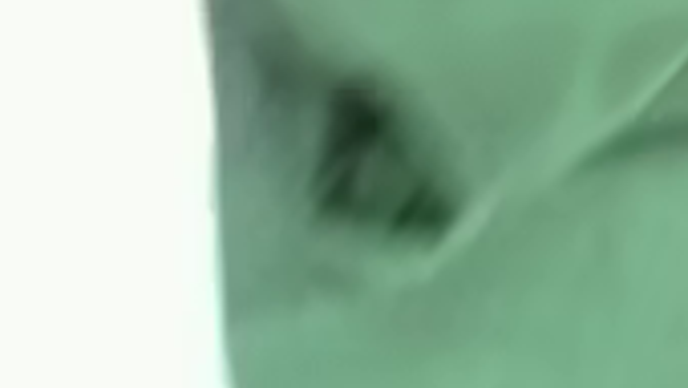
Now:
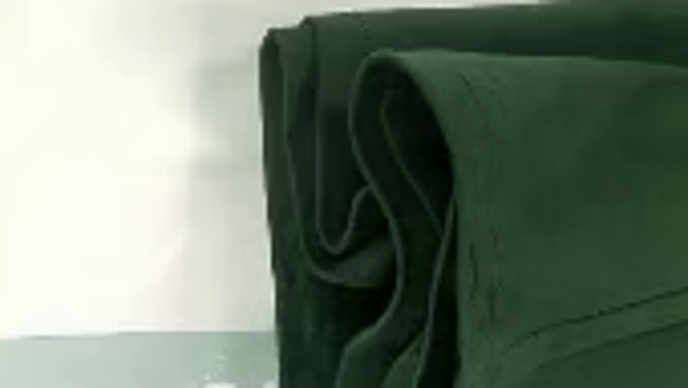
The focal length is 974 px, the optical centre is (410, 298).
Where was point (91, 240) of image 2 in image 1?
[93, 50]
